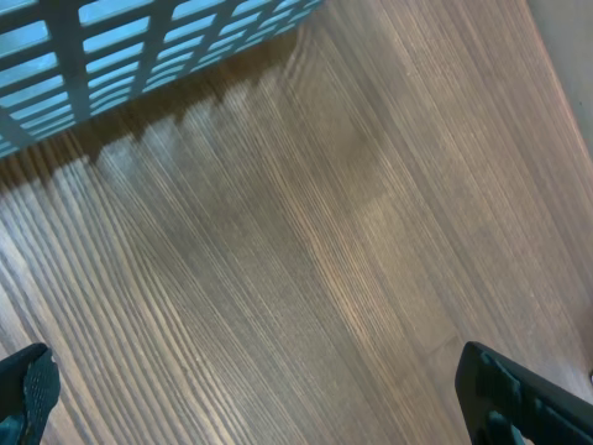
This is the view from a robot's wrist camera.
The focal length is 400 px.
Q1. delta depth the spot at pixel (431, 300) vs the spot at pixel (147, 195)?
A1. ~105 mm.

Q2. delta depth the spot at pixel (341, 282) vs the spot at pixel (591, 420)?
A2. ~303 mm.

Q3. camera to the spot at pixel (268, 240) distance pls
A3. ~341 mm.

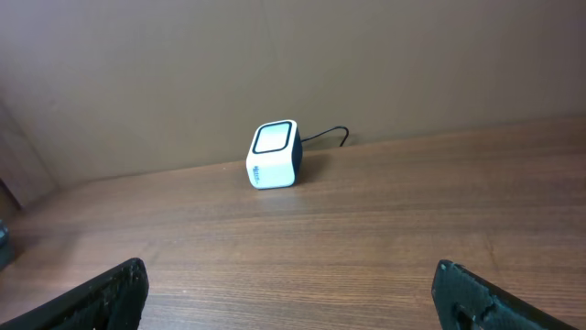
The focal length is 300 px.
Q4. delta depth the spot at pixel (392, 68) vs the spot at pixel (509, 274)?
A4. ~270 mm.

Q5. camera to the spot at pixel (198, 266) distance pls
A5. ~404 mm.

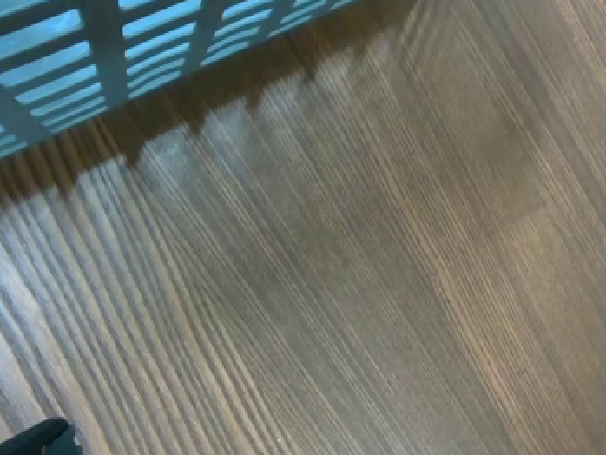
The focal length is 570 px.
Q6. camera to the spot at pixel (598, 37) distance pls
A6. ~388 mm.

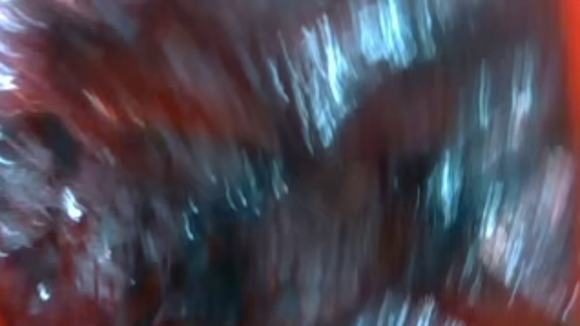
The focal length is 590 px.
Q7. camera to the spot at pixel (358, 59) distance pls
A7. ~108 mm.

